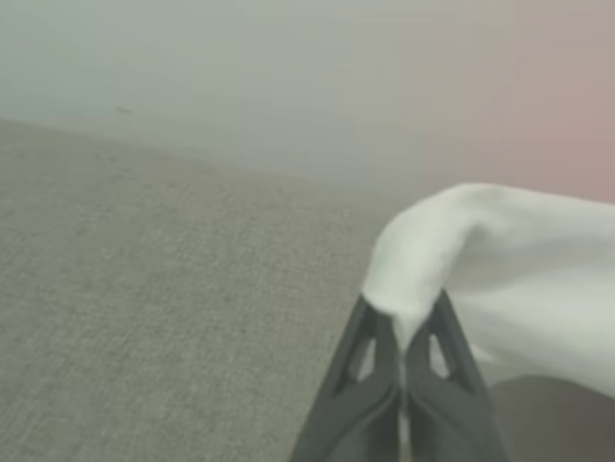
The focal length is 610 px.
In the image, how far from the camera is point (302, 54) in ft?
1.504

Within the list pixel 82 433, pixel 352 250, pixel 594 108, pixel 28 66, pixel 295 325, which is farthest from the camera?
pixel 28 66

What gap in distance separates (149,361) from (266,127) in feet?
0.989

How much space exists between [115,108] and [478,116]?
0.282 metres

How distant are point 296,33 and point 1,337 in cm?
30.2

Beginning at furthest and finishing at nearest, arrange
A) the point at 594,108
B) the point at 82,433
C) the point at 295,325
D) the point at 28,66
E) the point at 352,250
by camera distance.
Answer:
the point at 28,66, the point at 594,108, the point at 352,250, the point at 295,325, the point at 82,433

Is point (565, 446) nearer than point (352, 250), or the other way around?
point (565, 446)

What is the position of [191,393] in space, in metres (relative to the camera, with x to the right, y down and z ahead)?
(-0.038, 0.054, 0.213)

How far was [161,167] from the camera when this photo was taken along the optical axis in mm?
348

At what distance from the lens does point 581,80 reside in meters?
0.419

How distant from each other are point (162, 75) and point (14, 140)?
0.167m

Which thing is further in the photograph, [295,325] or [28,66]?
[28,66]

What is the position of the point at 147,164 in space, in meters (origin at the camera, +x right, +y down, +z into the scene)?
(-0.083, -0.035, 0.351)

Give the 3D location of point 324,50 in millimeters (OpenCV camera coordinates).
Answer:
(13, -130, 453)

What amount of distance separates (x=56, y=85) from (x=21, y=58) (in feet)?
0.098

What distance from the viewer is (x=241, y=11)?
1.483 feet

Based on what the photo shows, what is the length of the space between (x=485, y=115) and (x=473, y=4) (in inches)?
3.19

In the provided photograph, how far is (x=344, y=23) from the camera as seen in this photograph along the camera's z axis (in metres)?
0.439

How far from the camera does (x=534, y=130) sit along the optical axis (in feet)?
1.464

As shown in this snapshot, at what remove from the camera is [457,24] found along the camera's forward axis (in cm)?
42.1

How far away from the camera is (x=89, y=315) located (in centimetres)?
23.8

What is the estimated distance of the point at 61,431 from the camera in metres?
0.197

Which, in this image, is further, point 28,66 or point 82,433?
point 28,66
